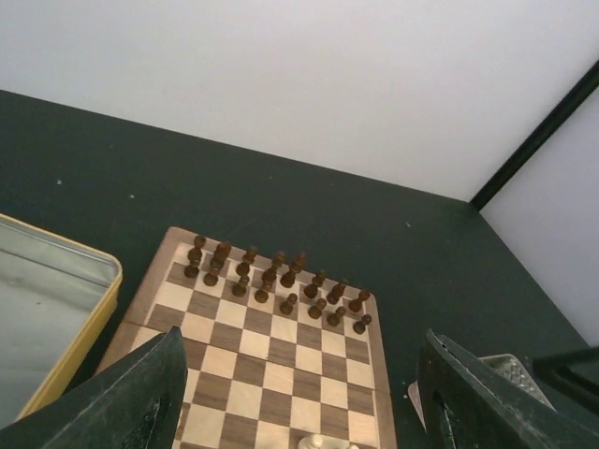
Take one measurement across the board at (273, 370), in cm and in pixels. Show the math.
Real size: about 28.7 cm
Edges: (124, 320), (391, 411)
Apparent size = sqrt((391 - 124)^2 + (411 - 320)^2) = 282 px
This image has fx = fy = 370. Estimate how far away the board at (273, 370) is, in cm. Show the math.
Depth = focal length * real size / apparent size = 370 * 28.7 / 282 = 37.7 cm
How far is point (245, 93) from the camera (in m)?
0.655
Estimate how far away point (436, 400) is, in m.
0.083
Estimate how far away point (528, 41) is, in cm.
70.9
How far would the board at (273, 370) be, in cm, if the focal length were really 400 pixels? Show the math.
Depth = focal length * real size / apparent size = 400 * 28.7 / 282 = 40.7 cm
